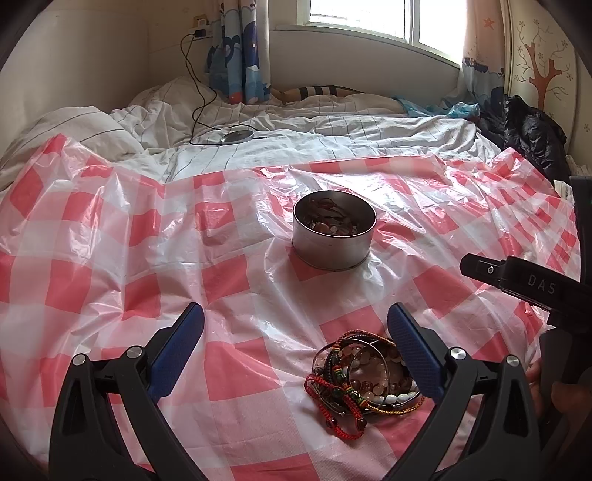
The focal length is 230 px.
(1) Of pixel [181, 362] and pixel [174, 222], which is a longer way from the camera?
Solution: pixel [174, 222]
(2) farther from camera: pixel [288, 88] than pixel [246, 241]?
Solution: Yes
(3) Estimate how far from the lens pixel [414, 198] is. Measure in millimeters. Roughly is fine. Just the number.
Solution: 360
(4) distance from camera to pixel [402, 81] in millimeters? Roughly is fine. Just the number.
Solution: 918
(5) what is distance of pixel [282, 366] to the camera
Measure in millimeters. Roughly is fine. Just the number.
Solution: 167
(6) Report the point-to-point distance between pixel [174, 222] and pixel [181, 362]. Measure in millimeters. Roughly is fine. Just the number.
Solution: 251
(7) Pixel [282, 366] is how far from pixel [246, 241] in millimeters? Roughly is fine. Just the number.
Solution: 157
